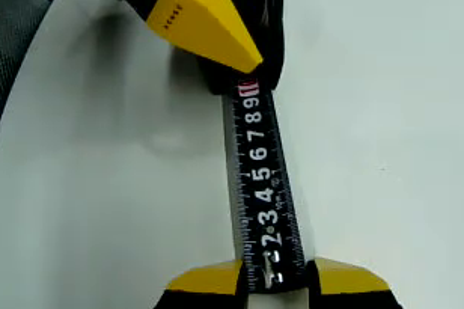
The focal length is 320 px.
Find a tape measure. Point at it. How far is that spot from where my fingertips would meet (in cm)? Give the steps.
Where the fingertips would meet: at (277, 257), depth: about 12.5 cm
Tape measure: at (261, 196), depth: about 12.8 cm
Ahead = object depth - fingertip depth = 12.8 - 12.5 = 0.3 cm
Right of the fingertips: about -0.7 cm
Down from the fingertips: about -2.7 cm
Total distance = sqrt(ahead^2 + right^2 + down^2) = sqrt(0.3^2 + (-0.7)^2 + (-2.7)^2) = 2.8 cm
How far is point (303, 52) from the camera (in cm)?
19.0
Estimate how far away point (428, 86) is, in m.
0.17
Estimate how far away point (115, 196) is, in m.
0.14
